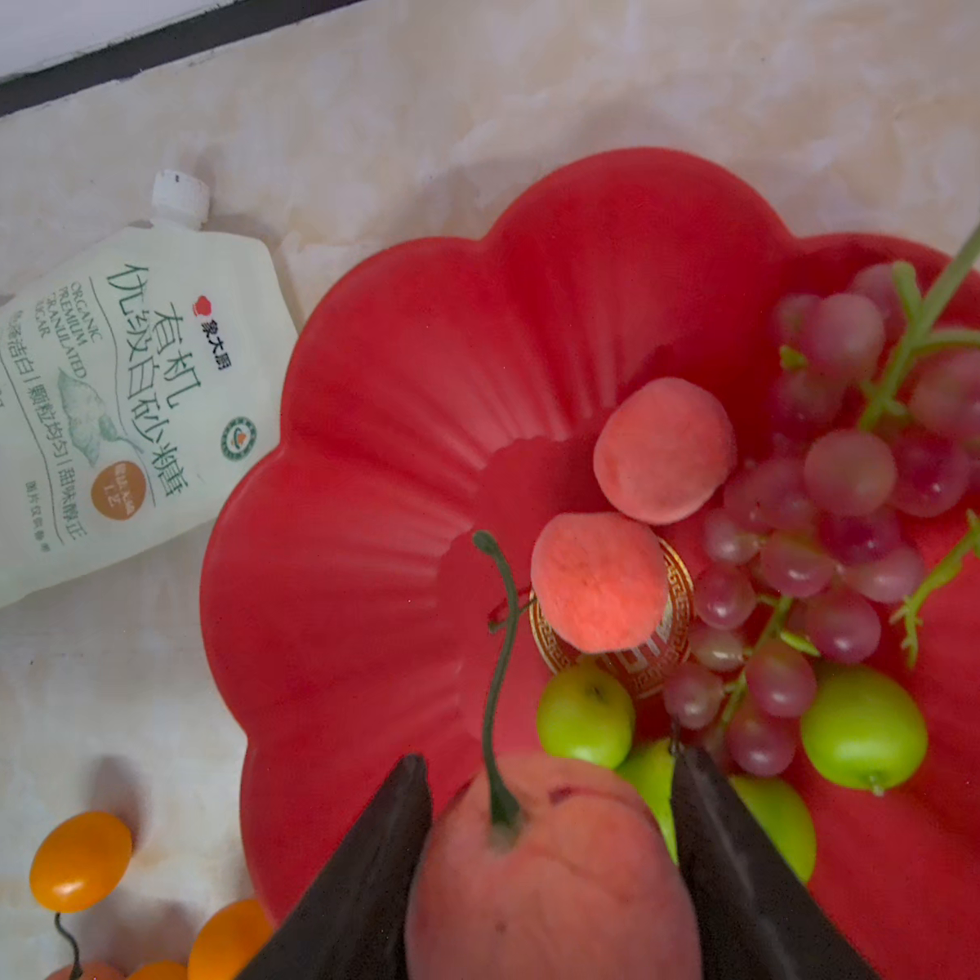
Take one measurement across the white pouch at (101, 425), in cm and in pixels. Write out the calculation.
Physical size ≈ 13.0 cm
Edges: (20, 293), (171, 537)
Size in pixels = √((171 − 20)² + (537 − 293)²) = 287 px
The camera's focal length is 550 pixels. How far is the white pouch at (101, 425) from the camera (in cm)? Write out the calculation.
Distance from the camera = focal length × physical size ÷ size in pixels = 550 × 13.0 ÷ 287 = 24.9 cm
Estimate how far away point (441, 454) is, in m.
0.204
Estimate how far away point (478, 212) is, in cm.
21.9
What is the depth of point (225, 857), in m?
0.229
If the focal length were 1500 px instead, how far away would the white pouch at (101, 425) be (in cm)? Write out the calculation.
Distance from the camera = focal length × physical size ÷ size in pixels = 1500 × 13.0 ÷ 287 = 67.9 cm
